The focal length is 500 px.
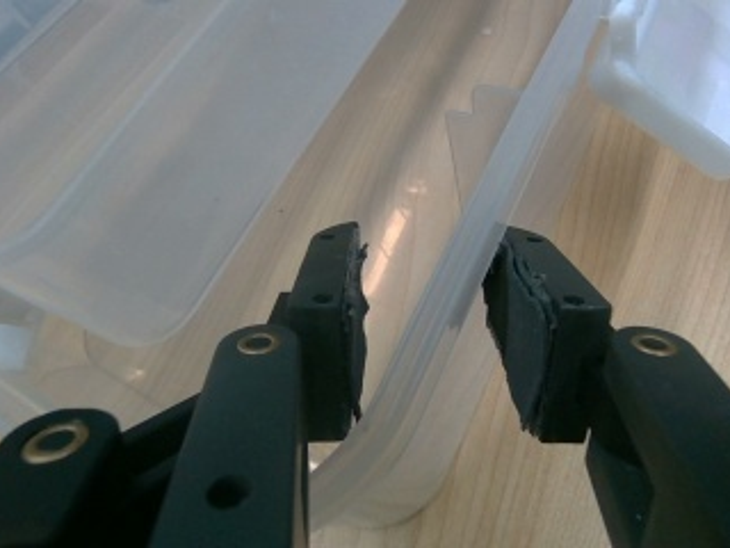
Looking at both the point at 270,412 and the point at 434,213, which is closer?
the point at 270,412

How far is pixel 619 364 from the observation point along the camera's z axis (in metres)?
0.07

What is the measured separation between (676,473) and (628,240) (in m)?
0.15

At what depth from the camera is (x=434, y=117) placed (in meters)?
0.23

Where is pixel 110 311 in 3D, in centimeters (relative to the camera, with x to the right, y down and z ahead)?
(-10.7, 1.6, 21.5)

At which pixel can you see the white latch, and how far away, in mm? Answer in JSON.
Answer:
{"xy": [708, 69], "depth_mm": 129}

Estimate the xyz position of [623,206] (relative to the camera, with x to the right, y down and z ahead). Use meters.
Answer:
(0.101, -0.026, 0.188)

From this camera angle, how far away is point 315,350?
8.1 cm

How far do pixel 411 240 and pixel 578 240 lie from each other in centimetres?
6.5

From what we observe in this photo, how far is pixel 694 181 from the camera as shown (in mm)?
185

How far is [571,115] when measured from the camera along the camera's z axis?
0.21m

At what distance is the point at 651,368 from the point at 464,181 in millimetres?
156

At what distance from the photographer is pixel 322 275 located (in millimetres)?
91

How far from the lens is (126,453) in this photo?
0.07 metres

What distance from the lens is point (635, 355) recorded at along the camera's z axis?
0.226ft

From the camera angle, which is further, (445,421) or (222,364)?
(445,421)

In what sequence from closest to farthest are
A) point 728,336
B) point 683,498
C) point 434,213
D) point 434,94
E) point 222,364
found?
point 683,498, point 222,364, point 728,336, point 434,213, point 434,94

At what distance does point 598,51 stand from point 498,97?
0.393 ft
